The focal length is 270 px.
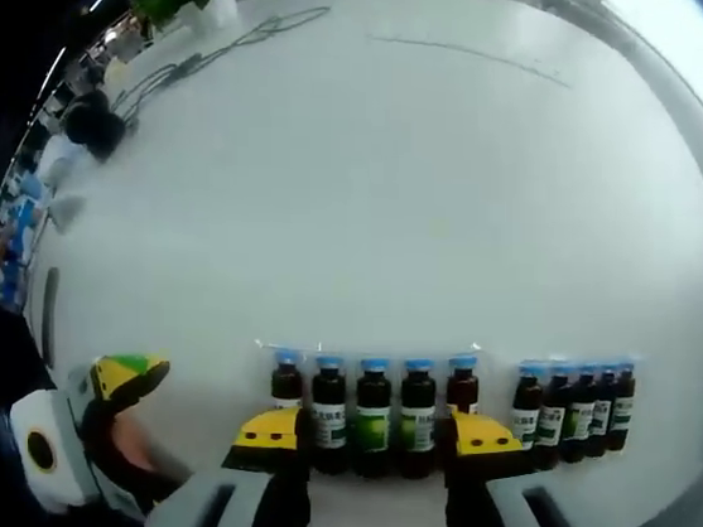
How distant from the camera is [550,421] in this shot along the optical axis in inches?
4.17

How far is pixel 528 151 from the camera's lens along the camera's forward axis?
0.18 metres

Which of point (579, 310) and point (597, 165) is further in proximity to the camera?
point (597, 165)

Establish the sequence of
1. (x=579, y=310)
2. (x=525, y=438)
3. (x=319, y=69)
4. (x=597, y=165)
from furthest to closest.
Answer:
(x=319, y=69), (x=597, y=165), (x=579, y=310), (x=525, y=438)

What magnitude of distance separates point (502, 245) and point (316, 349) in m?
0.14

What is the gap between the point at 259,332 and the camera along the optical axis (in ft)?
0.53

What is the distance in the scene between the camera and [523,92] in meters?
0.21

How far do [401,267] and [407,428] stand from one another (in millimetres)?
94

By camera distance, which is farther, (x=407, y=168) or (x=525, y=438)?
(x=407, y=168)

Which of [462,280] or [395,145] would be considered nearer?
[462,280]

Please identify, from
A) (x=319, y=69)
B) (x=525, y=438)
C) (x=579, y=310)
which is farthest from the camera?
(x=319, y=69)

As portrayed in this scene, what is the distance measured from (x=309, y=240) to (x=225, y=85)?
0.28m

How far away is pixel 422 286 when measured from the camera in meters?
0.16

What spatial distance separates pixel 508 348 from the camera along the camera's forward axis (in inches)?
5.45

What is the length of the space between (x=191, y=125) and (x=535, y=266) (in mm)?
371

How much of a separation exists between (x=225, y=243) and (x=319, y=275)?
0.08 m

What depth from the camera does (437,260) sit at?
0.16 meters

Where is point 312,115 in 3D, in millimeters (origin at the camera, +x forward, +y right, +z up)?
(214, -39, 134)

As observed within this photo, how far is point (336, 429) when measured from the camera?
12.4 centimetres

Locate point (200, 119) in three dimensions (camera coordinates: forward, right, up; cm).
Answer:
(24.5, -18.4, 17.2)

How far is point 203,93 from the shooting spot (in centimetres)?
26.7

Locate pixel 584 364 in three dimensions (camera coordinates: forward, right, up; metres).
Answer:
(0.120, 0.158, -0.067)

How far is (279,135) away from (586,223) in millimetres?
271
